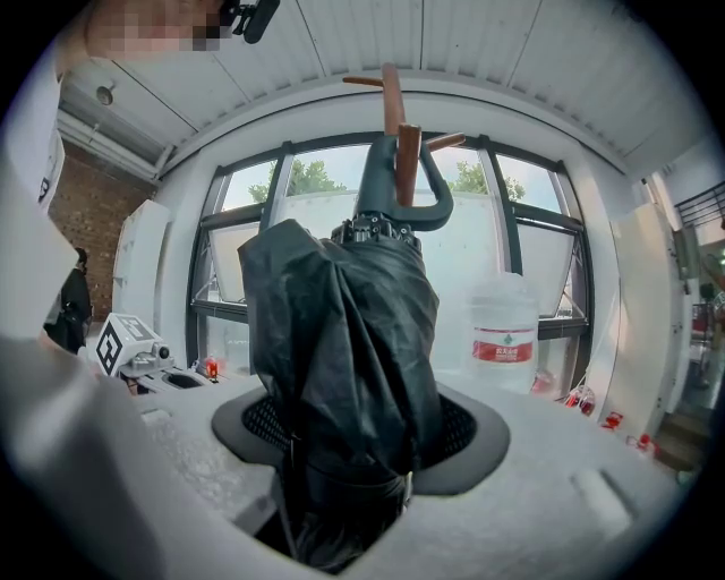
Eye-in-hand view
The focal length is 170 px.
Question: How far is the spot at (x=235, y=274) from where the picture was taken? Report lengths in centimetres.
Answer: The spot at (x=235, y=274) sits about 138.2 cm away.

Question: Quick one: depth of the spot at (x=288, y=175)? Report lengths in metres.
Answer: Approximately 1.245 m.

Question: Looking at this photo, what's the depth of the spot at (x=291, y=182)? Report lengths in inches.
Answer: Looks like 49.7 in.

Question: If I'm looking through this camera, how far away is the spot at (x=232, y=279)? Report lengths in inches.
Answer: Estimated at 54.9 in.

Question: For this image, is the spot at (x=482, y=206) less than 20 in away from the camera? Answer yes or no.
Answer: No.

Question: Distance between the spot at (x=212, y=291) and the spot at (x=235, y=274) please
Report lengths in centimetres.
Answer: They're about 42.3 cm apart.

